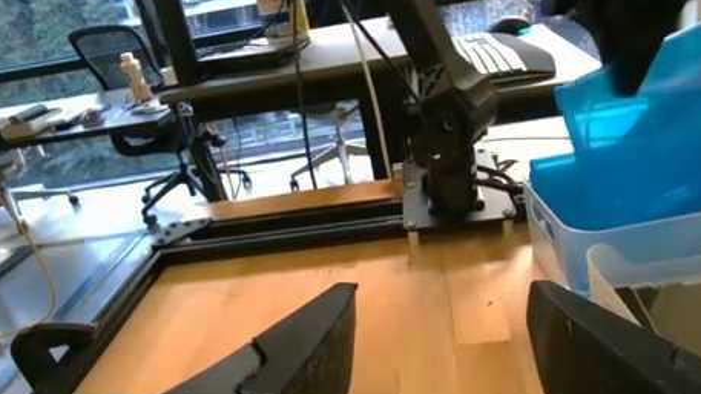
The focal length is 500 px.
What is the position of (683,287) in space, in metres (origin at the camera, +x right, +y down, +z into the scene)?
(0.252, 0.068, 0.355)

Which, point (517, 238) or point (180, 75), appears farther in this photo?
point (180, 75)

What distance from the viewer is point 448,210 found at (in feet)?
1.85

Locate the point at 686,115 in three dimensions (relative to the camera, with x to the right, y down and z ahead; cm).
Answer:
(27.9, -6.8, 39.4)

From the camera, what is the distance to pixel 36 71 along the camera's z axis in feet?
10.15

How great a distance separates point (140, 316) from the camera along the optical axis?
530 millimetres

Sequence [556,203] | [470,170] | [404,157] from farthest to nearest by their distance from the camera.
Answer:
[404,157], [470,170], [556,203]

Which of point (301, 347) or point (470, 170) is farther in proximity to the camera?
point (470, 170)

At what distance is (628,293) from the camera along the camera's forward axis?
1.173ft

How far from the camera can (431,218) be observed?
0.56 meters

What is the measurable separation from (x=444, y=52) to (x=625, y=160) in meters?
0.21

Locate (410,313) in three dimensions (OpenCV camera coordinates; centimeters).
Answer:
(5.6, 10.8, 45.2)

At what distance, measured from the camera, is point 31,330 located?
1.552 feet

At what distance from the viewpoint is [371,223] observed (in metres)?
0.59

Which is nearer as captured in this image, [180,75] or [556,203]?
[556,203]

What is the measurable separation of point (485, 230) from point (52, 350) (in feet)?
1.48

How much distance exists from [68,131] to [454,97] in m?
1.62

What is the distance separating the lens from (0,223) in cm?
322.6

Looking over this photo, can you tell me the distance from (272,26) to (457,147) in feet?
2.67

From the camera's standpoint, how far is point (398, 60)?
0.79 m

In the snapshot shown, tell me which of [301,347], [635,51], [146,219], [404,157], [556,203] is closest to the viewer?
[301,347]

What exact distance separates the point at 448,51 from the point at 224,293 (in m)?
0.35

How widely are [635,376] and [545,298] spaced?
0.101ft
